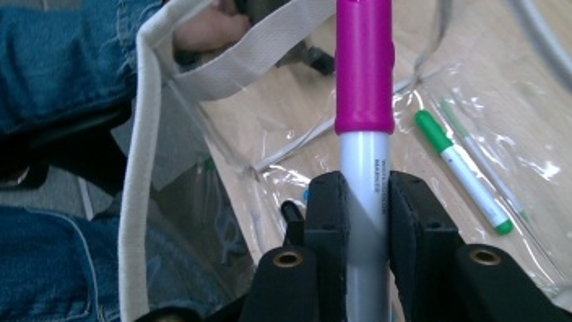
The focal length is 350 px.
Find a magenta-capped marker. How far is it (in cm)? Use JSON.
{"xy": [364, 57], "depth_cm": 10.3}
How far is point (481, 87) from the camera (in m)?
0.35
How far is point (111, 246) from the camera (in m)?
0.32
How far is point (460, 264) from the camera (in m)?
0.07
